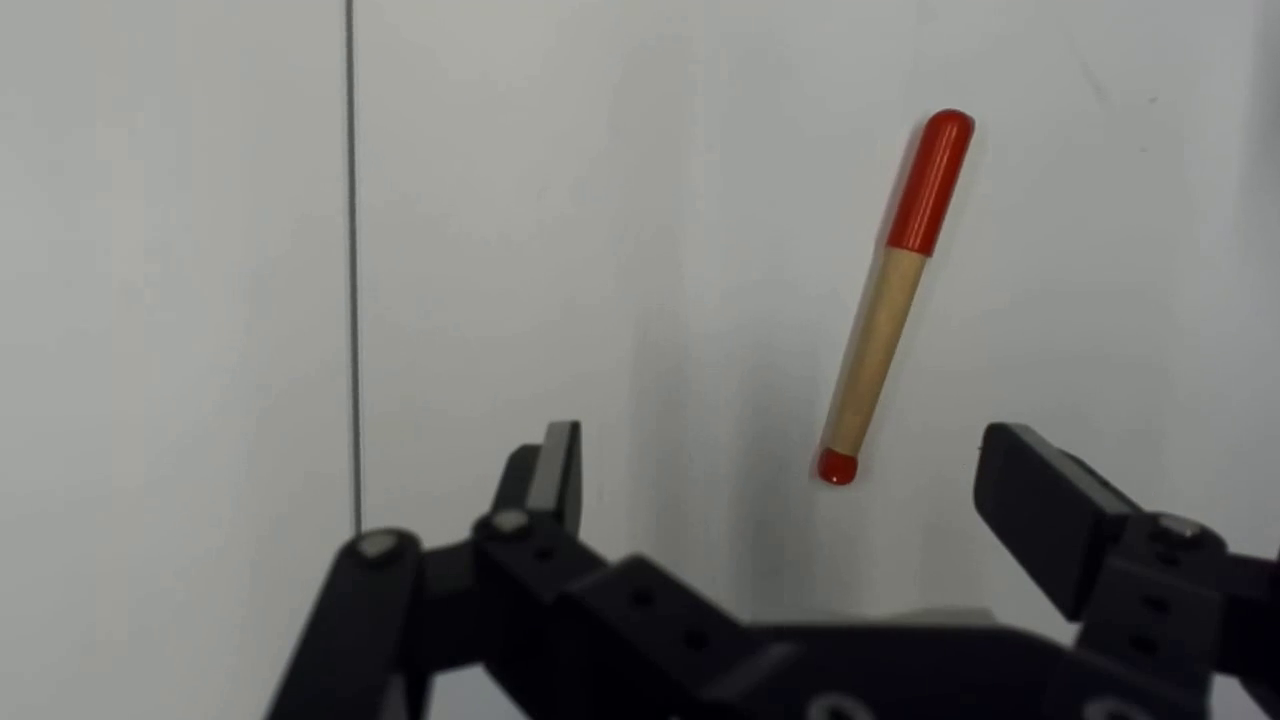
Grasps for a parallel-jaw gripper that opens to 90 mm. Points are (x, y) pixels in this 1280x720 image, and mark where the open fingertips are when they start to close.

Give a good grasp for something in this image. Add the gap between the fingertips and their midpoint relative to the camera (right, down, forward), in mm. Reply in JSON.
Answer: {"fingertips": [[838, 287], [934, 316]], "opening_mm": 35, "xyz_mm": [88, -21, 262]}

